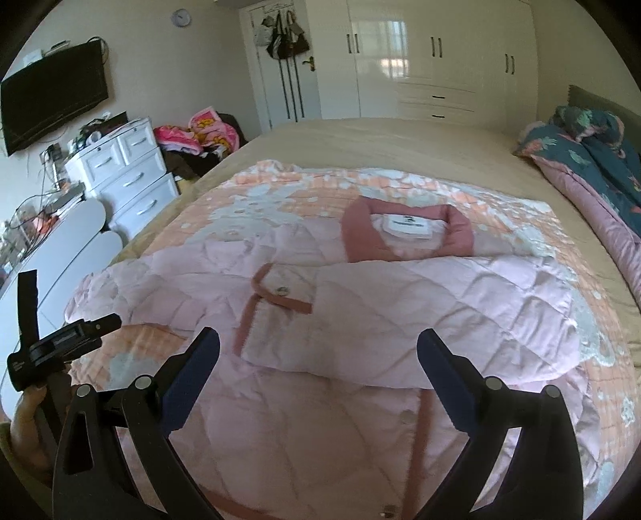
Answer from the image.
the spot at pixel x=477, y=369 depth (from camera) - 18.6 cm
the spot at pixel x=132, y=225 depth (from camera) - 108.2 cm
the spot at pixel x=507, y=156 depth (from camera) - 80.9 cm
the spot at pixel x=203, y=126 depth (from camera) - 170.3 cm
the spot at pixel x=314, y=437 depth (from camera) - 18.5 cm
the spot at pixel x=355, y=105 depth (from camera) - 208.1 cm
